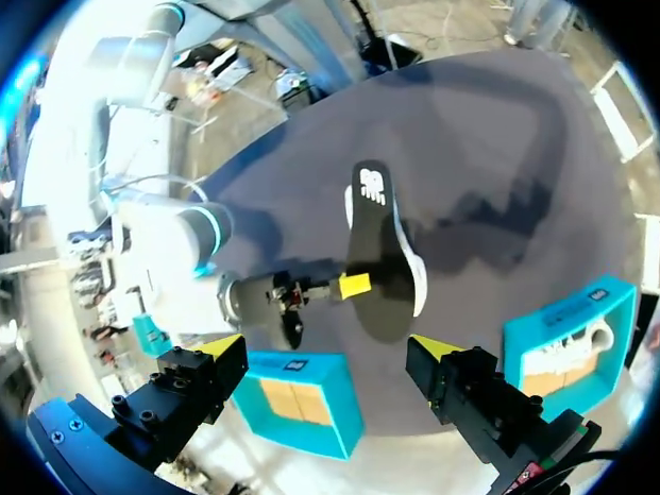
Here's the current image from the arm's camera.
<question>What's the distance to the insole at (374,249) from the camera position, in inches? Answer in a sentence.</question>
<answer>The range from the camera to the insole at (374,249) is 11.2 inches.</answer>
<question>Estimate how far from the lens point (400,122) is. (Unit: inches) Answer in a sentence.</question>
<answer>In camera coordinates, point (400,122) has a depth of 17.1 inches.</answer>
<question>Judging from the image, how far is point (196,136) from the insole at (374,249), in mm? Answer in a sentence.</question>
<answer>The straight-line distance between point (196,136) and the insole at (374,249) is 2548 millimetres.</answer>
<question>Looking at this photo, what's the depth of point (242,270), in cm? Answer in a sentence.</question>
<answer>The camera is separated from point (242,270) by 65.5 centimetres.</answer>
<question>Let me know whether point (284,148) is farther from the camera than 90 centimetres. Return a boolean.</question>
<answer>False</answer>
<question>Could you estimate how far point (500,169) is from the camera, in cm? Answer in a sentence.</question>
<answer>From the viewpoint of this photo, point (500,169) is 35.4 centimetres away.</answer>
